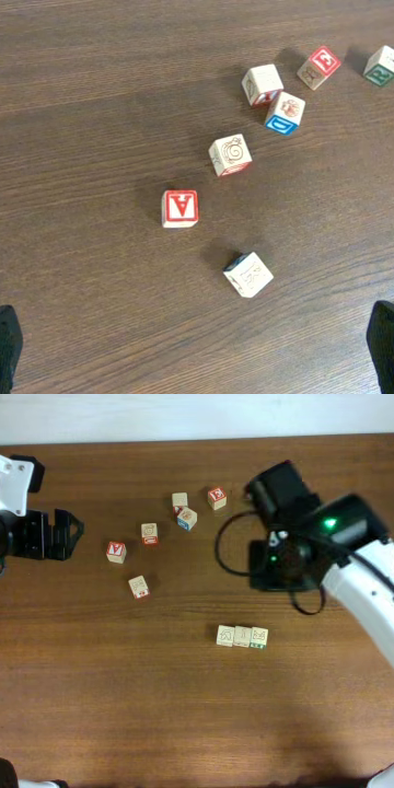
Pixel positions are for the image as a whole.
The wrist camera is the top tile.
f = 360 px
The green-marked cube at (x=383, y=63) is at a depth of forty-two centimetres.
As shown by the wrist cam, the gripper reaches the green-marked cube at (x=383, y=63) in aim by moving up.
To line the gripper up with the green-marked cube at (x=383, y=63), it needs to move twenty-two centimetres right.
